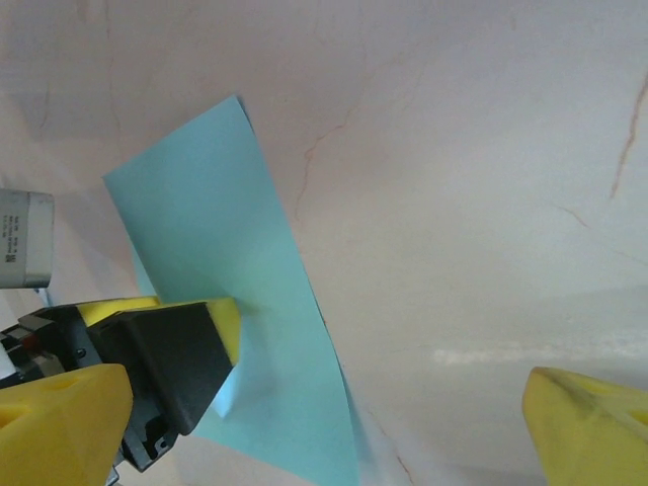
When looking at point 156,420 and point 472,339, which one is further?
point 156,420

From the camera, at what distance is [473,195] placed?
0.123 m

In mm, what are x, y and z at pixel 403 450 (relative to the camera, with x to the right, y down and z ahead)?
(36, 93, 177)

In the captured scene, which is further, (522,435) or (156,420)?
(156,420)

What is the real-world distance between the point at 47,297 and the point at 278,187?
19.19 inches

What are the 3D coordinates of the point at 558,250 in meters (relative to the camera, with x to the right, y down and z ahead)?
(0.067, 0.002, 0.112)

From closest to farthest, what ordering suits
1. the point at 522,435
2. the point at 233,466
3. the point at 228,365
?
the point at 522,435, the point at 228,365, the point at 233,466

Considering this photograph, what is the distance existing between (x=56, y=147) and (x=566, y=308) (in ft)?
1.262

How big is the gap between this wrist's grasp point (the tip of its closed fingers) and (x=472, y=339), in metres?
0.068

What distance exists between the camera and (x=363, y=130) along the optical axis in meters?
0.141

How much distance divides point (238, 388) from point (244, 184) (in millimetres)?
140

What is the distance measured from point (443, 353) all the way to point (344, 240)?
5.7cm

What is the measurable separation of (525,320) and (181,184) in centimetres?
18.7

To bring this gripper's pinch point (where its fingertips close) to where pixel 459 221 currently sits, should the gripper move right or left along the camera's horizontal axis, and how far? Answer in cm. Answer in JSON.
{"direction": "right", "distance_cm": 4.3}

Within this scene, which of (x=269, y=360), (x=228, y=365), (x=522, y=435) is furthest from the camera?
(x=269, y=360)

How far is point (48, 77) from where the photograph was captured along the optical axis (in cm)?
30.3

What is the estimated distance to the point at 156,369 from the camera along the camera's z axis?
0.166 metres

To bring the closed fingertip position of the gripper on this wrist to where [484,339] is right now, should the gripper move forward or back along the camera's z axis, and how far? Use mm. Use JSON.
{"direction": "forward", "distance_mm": 41}

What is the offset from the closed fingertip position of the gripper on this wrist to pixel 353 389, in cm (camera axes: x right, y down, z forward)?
(1.4, 3.5, 9.2)

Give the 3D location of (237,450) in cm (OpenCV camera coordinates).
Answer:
(-6.2, 15.1, 28.8)

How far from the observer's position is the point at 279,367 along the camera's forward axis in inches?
8.62

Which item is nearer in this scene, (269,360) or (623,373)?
(623,373)

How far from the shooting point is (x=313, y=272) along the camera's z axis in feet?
0.589

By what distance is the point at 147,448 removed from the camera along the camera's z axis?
16.7 cm

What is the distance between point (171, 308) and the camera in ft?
0.584

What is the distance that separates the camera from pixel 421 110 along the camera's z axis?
125 millimetres

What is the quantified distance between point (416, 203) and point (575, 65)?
58mm
